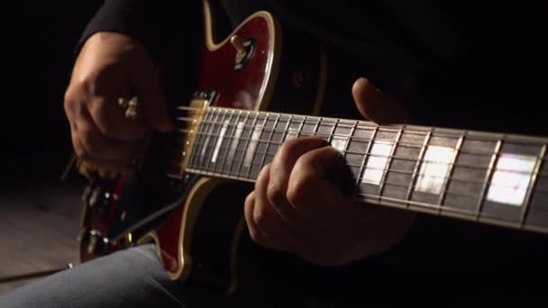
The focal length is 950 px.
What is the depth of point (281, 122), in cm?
67.9
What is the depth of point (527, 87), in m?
0.672
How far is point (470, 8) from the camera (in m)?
0.672
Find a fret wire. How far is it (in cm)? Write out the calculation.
Pixel: (532, 185)
Endpoints: (520, 226), (544, 144)
Span in the image = sqrt((544 - 520)^2 + (226 - 144)^2) = 85 px
Physical span ≈ 4.5 cm
Depth = focal length * physical span / span in the image = 950 * 4.5 / 85 = 50.3 cm
